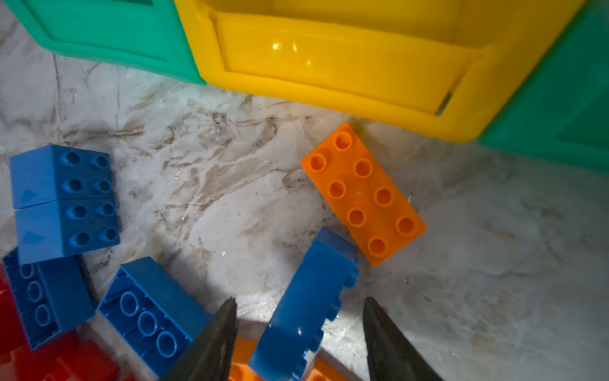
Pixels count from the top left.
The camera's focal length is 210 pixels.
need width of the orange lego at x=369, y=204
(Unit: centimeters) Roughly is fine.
3
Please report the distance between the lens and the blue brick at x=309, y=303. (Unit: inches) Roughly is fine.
4
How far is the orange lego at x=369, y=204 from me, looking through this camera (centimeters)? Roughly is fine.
11
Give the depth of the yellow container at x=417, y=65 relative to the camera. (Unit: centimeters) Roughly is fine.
7
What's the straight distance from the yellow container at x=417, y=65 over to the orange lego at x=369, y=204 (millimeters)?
59
